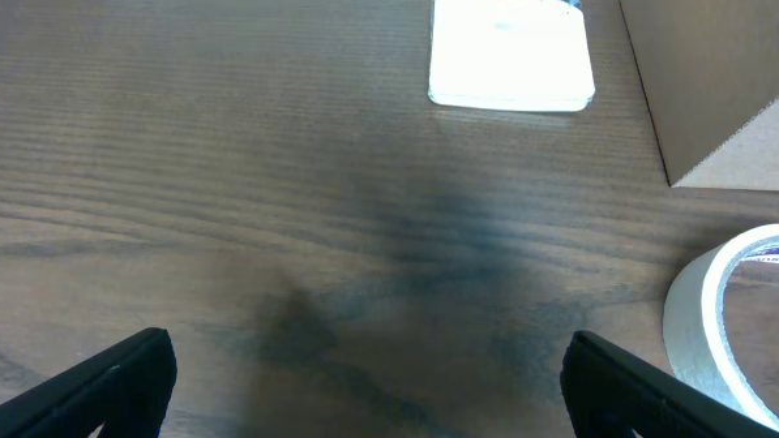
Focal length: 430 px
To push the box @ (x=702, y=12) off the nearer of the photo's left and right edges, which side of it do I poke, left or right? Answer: left
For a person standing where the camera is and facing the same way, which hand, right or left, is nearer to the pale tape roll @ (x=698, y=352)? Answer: right
